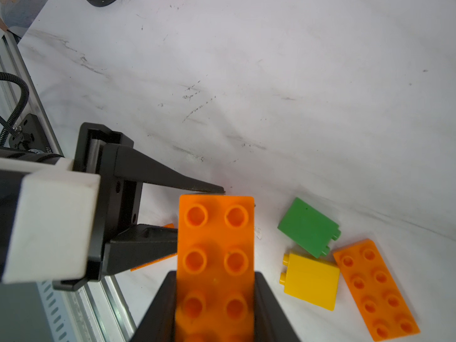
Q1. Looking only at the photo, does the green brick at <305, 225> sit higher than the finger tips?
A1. Yes.

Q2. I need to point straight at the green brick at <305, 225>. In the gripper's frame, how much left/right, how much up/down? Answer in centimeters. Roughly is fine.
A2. In the gripper frame, pointing the fingers straight at the green brick at <305, 225> calls for a shift of 8 cm to the right and 3 cm down.

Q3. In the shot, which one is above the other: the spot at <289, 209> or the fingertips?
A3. In the shot, the spot at <289, 209> is above the fingertips.

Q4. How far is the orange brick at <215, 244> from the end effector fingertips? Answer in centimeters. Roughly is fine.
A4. 3 cm away.

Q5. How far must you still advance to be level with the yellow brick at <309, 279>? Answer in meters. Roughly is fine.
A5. About 0.05 m, forward only.

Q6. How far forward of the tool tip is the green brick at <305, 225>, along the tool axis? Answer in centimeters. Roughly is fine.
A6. Something like 8 cm.

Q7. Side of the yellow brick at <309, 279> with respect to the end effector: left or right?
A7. Right, judging by the image.

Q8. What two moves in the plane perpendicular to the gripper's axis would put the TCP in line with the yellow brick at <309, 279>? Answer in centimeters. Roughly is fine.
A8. The sideways and vertical offset from the gripper's axis to the yellow brick at <309, 279> is 8 cm to the right and 7 cm down.

